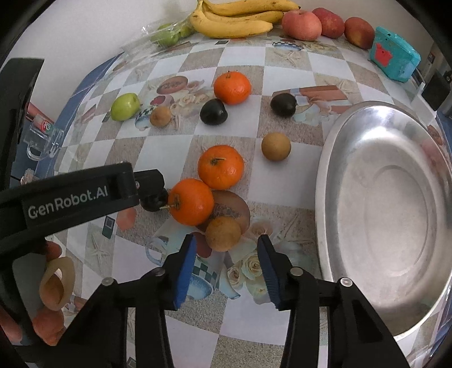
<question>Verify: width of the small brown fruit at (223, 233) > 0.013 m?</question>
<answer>yep</answer>
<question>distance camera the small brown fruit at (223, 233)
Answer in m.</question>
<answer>roughly 0.122 m</answer>
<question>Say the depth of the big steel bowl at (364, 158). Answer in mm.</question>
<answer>roughly 128 mm</answer>
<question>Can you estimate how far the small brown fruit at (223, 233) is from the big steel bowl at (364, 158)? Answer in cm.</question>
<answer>roughly 15.3 cm</answer>
